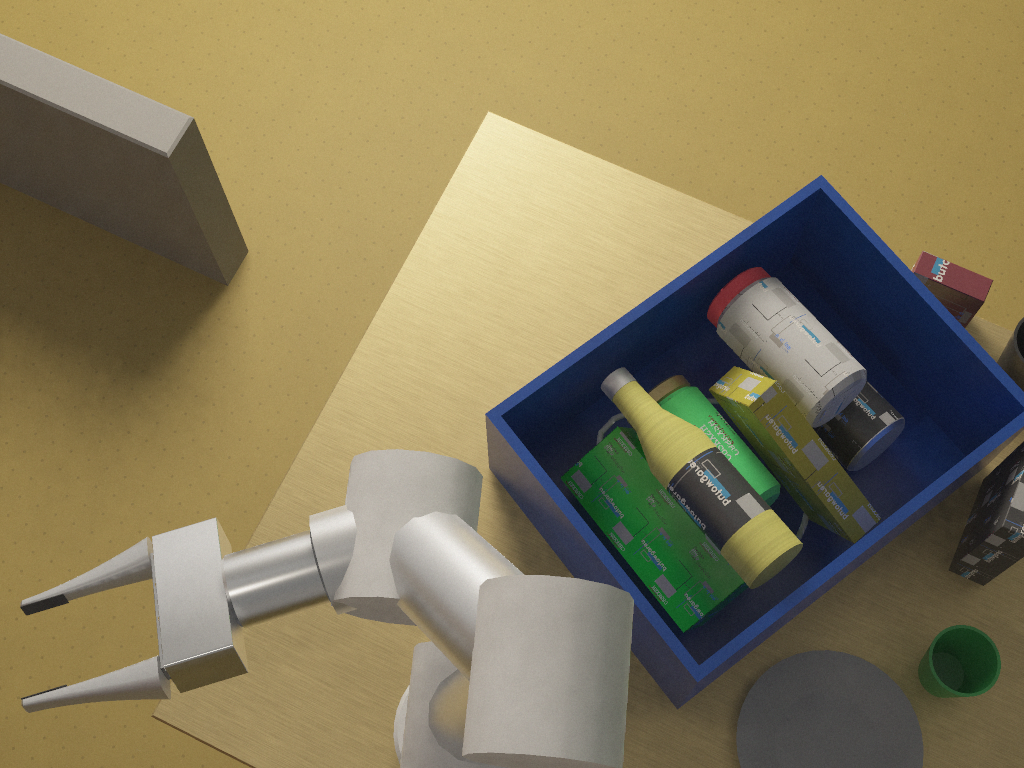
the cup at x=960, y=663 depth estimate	1.40 metres
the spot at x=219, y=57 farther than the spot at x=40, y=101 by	0.49 metres
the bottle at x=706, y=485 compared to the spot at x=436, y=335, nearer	The bottle at x=706, y=485
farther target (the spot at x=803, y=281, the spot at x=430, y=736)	The spot at x=803, y=281
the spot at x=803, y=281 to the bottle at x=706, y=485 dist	0.35 metres
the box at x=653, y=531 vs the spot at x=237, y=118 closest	The box at x=653, y=531
